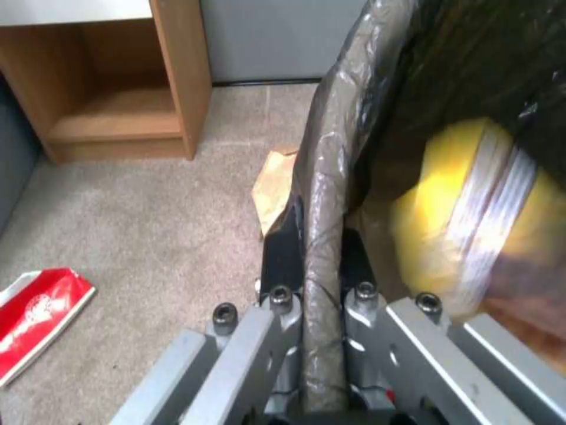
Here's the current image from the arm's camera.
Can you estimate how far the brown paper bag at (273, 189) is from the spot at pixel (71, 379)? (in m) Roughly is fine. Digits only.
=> 0.46
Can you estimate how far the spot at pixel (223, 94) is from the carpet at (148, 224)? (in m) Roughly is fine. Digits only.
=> 0.46
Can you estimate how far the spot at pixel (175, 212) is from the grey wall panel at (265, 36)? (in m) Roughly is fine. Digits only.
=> 0.52
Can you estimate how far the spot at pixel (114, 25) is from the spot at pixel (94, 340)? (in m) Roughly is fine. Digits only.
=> 0.74
